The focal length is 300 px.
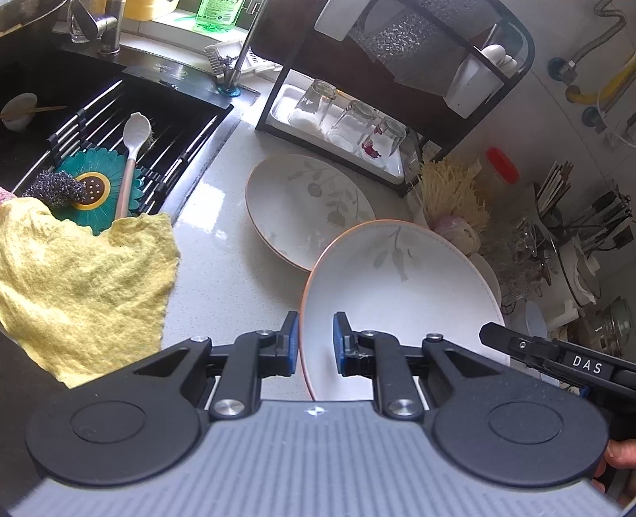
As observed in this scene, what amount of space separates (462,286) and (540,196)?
542 mm

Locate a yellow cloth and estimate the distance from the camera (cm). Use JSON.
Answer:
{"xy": [79, 286], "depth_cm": 21.6}

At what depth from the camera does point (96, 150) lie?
373 millimetres

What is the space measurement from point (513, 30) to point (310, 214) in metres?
0.50

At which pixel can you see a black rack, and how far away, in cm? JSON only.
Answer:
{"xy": [381, 91], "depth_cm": 44.7}

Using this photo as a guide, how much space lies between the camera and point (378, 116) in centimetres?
48.4

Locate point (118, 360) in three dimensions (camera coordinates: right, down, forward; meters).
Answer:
(-0.178, 0.098, 0.210)

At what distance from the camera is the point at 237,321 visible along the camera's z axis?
290 mm

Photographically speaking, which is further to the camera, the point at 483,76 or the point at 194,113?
the point at 194,113

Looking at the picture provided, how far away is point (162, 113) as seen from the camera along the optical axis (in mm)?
442

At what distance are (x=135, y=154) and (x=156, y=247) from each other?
21.0 centimetres

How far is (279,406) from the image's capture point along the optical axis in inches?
2.37

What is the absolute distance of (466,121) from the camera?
0.40 meters

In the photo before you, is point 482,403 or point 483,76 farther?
point 483,76

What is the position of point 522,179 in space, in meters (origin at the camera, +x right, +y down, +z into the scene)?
(0.508, -0.177, 0.598)

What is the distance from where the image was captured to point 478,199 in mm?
578

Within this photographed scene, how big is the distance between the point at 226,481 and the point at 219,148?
421 millimetres

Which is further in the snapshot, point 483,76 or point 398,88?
point 398,88

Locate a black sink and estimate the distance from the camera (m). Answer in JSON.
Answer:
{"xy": [103, 131], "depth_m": 0.399}

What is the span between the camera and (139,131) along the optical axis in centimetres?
39.4
